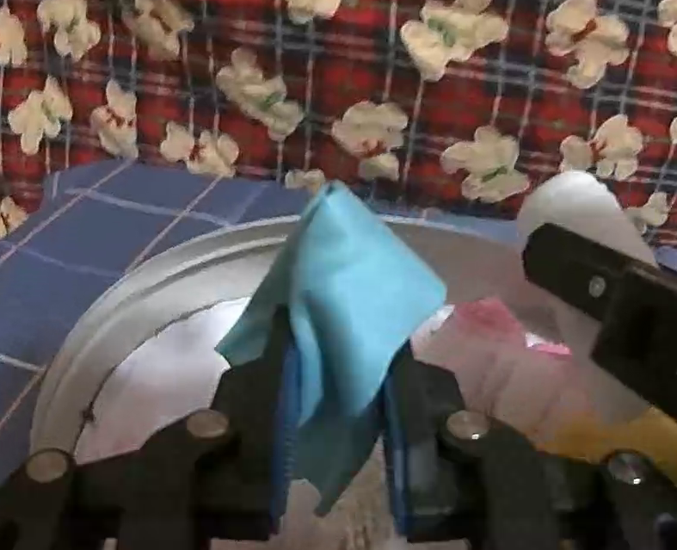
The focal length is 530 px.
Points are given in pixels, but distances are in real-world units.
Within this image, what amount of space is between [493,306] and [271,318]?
0.163 metres

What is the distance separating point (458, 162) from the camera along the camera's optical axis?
408 millimetres

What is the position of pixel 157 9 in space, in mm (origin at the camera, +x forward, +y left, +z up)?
(363, 146, 207)

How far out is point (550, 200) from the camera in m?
0.155

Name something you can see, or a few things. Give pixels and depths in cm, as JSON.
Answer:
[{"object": "round metal basin", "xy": [112, 344], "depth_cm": 21.7}, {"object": "white roll", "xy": [576, 207], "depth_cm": 15.1}, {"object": "turquoise cloth", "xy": [348, 318], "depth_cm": 10.0}]

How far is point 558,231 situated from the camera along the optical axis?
14.2 cm

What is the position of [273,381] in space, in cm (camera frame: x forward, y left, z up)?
(9.3, 1.2, -1.9)

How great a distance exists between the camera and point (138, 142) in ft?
1.508

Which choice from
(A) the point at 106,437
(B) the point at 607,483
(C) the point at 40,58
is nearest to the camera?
(B) the point at 607,483

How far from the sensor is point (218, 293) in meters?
0.272

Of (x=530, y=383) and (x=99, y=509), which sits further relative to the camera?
(x=530, y=383)

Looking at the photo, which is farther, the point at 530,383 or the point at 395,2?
the point at 395,2

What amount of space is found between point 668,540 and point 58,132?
55.0 cm

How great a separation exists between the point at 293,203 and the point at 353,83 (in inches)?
4.41

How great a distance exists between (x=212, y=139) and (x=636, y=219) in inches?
15.49

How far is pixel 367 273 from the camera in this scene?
10.4 cm

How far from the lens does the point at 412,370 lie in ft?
0.330

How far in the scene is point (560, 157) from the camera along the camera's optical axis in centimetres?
39.3
